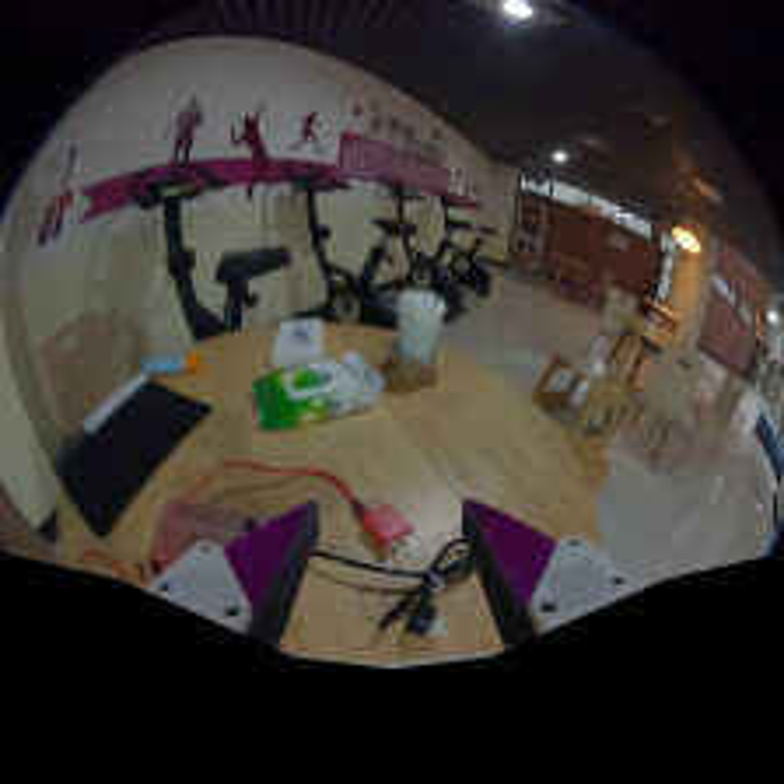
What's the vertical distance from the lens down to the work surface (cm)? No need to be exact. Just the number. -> 31
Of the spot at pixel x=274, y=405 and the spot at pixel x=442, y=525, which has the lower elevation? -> spot at pixel x=442, y=525
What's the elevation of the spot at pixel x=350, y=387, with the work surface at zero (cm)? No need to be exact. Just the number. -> 4
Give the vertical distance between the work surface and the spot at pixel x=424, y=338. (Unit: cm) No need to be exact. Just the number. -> 9
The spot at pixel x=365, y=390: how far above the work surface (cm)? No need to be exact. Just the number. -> 4
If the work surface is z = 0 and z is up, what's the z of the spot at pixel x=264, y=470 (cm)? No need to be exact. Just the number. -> 0
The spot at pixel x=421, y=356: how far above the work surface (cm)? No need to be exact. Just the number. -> 5
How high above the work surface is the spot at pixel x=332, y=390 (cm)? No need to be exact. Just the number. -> 4
